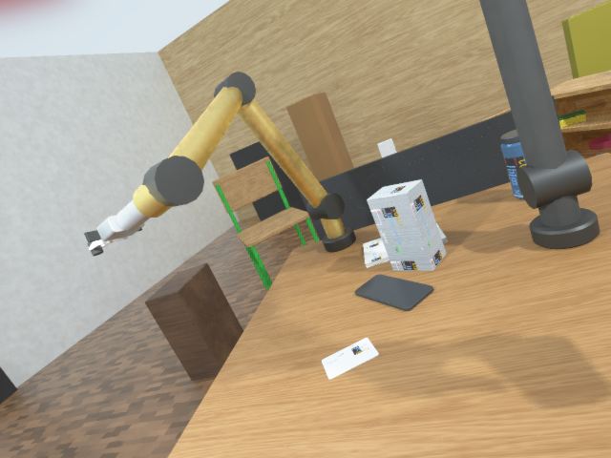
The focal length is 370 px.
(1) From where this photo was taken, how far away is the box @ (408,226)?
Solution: 73.0cm
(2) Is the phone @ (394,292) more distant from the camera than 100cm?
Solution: No
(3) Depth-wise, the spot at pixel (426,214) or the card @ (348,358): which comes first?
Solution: The card @ (348,358)
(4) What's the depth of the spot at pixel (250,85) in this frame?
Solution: 87.6cm
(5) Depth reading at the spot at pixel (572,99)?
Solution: 158.8cm
